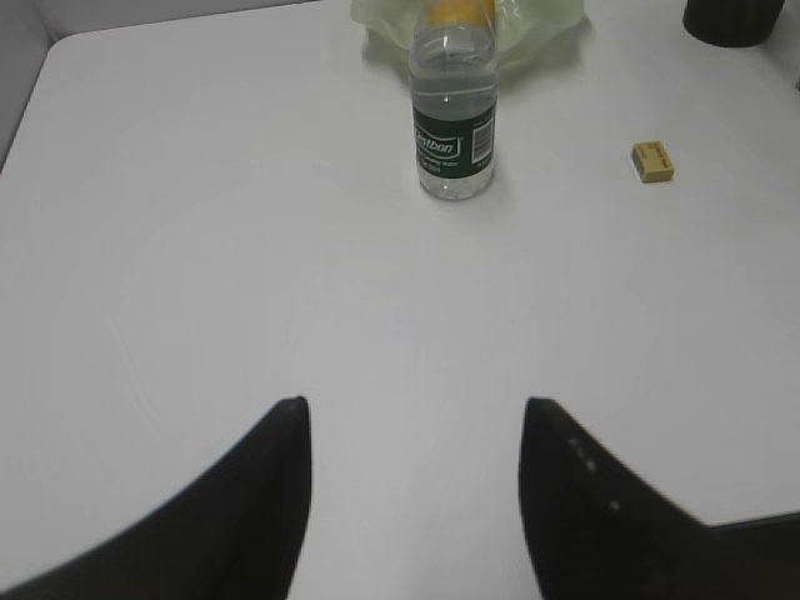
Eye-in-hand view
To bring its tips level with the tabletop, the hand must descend 22 centimeters.
